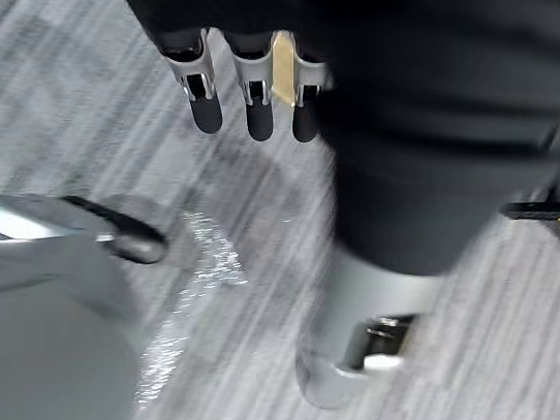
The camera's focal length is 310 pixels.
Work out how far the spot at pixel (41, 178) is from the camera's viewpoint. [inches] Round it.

22

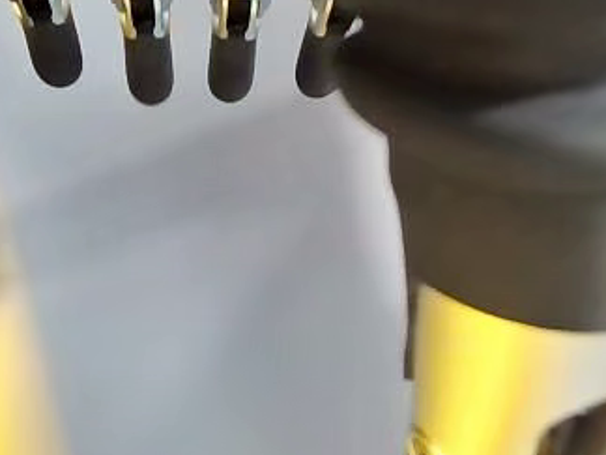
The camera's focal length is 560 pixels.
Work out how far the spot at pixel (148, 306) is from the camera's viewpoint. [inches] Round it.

21

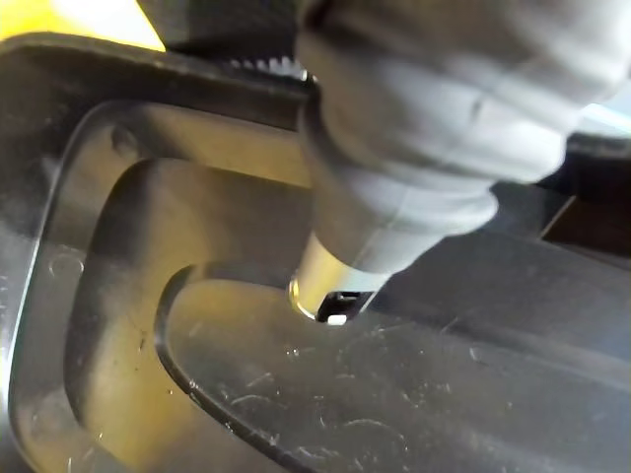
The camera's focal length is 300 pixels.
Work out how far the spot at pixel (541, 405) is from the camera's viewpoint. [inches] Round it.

5

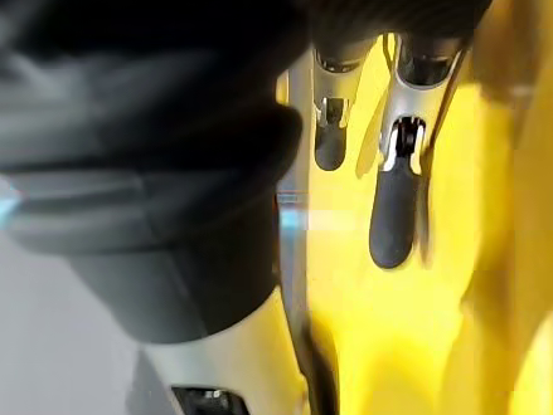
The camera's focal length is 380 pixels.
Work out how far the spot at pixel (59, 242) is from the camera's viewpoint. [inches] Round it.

2

